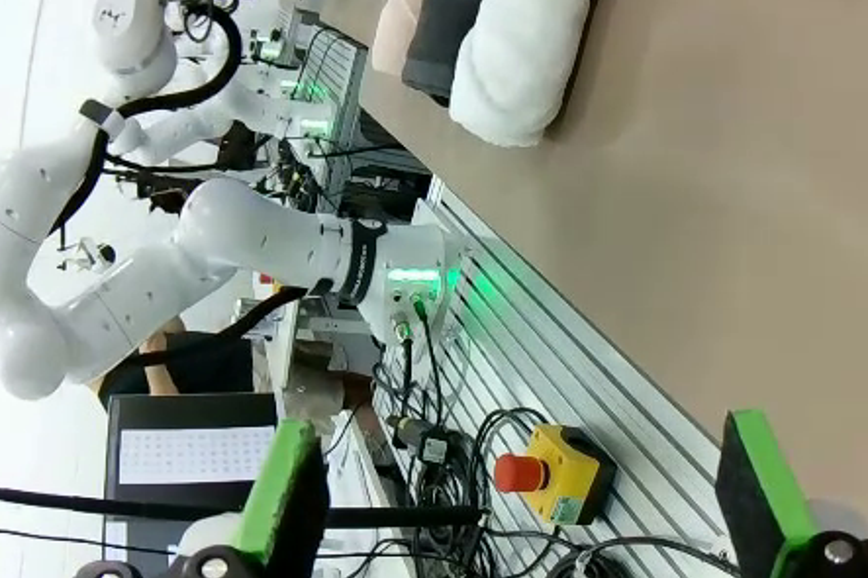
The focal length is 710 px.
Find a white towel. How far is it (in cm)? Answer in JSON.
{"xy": [537, 12], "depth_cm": 49.4}
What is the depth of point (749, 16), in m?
0.377
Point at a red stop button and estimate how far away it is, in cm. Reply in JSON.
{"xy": [533, 473], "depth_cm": 65.5}
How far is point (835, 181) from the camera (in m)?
0.318
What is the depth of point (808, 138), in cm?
33.5
